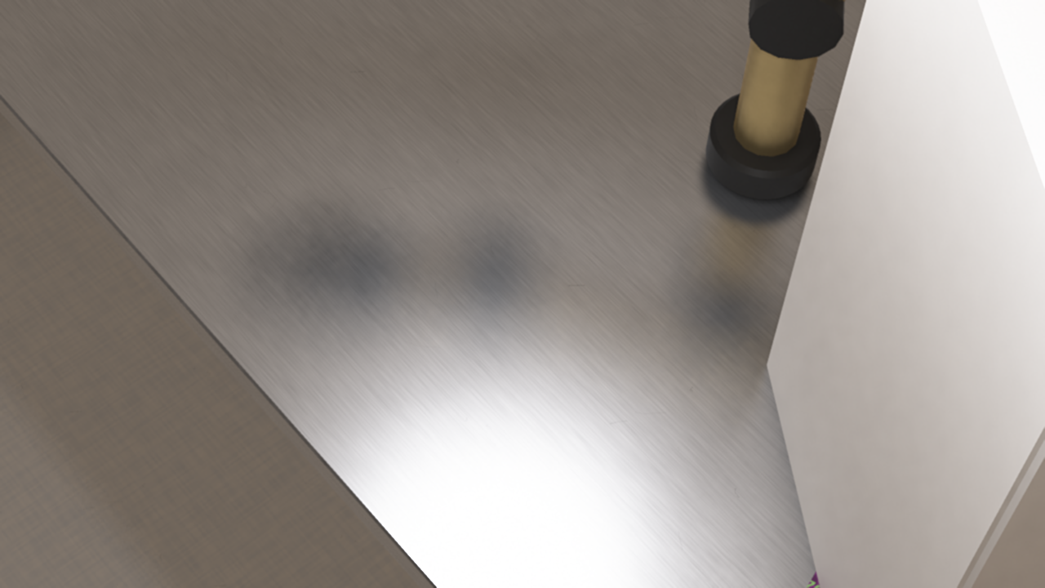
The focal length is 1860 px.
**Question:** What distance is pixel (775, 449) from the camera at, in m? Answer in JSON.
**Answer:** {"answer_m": 1.32}

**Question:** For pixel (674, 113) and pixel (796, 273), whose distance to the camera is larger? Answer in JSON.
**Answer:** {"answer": "pixel (674, 113)"}

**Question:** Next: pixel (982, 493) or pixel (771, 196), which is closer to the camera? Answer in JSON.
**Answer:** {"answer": "pixel (982, 493)"}

